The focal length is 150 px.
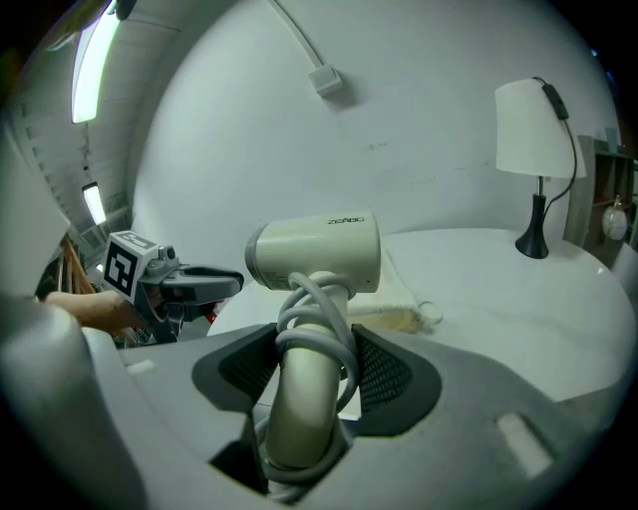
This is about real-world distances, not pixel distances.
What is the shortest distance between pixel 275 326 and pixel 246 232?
30.42 inches

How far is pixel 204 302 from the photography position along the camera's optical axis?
161mm

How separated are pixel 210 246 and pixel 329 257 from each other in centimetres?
116.7

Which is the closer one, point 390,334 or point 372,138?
point 390,334

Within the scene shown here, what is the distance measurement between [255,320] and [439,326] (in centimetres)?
43.6

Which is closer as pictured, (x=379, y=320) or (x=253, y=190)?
(x=379, y=320)

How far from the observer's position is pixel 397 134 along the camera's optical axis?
14.25 inches

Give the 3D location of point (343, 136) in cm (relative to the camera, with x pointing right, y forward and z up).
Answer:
(8.2, 41.6, 37.4)

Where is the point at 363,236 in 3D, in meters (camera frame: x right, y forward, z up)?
(0.033, 0.107, 0.011)

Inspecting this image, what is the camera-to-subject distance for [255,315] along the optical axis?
0.414 m

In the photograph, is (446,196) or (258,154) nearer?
(446,196)

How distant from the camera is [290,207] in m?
0.610

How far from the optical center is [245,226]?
2.460ft

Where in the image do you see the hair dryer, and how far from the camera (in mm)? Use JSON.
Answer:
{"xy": [320, 253], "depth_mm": 112}

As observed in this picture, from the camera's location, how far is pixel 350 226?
0.369 ft

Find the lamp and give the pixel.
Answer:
(534, 130)

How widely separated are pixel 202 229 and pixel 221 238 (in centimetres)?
20.8

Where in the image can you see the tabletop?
(517, 290)

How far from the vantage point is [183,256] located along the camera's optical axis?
4.162ft

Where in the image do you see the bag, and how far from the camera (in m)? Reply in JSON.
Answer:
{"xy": [399, 292], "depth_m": 0.262}

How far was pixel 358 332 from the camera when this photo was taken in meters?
0.093
